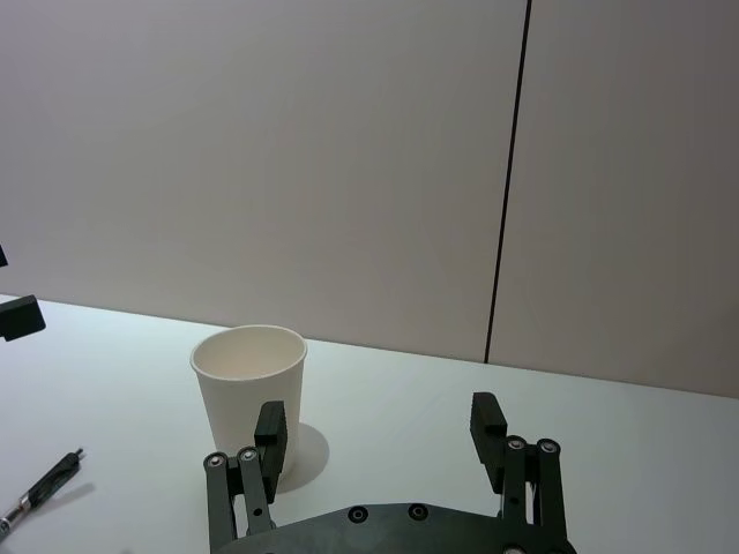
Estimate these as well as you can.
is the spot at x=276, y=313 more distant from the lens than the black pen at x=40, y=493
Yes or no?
Yes.
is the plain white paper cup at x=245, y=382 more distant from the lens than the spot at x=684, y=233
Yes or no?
No.
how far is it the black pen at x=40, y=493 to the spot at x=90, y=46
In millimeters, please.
483 millimeters.
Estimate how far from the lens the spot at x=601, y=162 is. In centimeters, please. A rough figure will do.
45 centimeters.
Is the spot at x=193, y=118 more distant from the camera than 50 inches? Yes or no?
No.
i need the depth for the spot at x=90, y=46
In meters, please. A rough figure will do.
0.53 meters.
